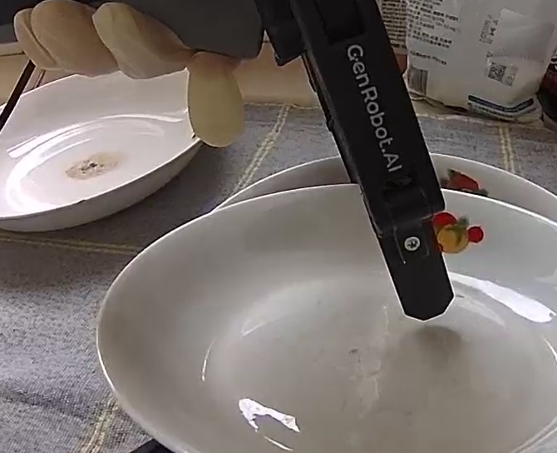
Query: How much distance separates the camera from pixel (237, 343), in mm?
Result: about 168 millimeters
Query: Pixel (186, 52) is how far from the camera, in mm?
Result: about 198 millimeters
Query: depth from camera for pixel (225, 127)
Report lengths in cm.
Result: about 20.4 centimeters
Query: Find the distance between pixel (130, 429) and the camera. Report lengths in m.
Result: about 0.221 meters
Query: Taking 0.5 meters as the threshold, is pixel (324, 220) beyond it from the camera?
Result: no
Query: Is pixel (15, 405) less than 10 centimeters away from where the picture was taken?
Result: no
